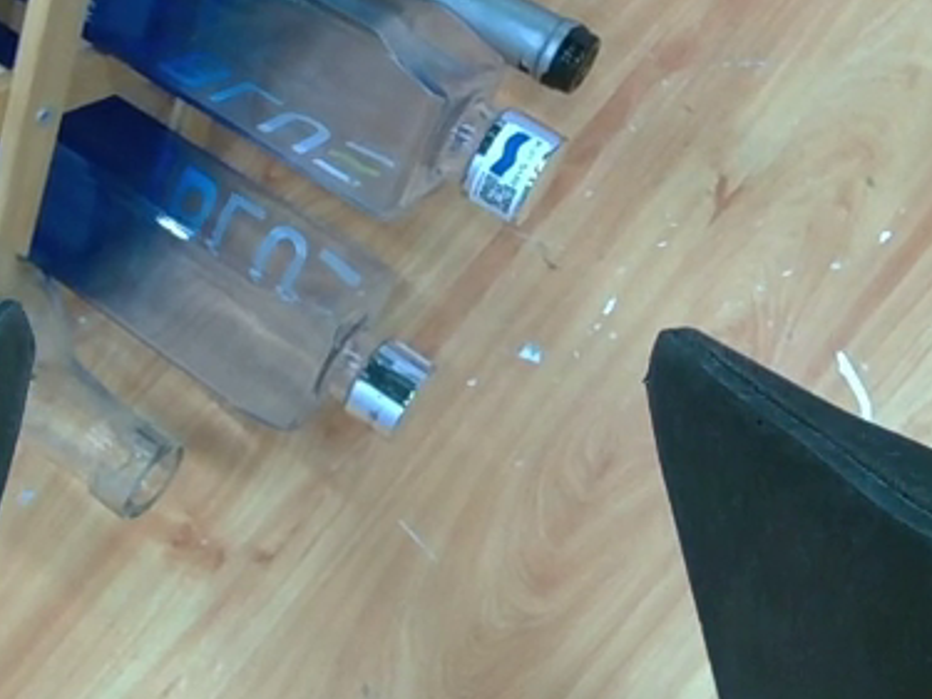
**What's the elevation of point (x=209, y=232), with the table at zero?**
About 0.089 metres

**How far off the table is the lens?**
About 0.471 metres

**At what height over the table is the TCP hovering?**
About 0.327 metres

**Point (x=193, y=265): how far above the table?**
About 0.083 metres

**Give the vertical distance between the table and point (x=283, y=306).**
About 0.090 metres

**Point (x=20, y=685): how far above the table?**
About 0.000 metres

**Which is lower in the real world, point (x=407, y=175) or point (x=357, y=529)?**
Point (x=357, y=529)

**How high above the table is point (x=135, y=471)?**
About 0.149 metres

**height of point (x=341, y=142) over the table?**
About 0.149 metres

